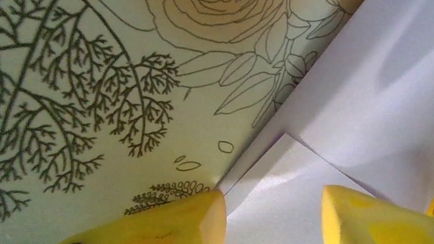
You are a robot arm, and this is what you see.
Alignment to the paper at 419,43, two components please: lateral and vertical. Give it in inches.
=> 2.0 inches right and 1.2 inches up, then it's aligned.
0.7 inches forward along the gripper axis — would that still leave it short of the paper at 419,43?
=> Yes.
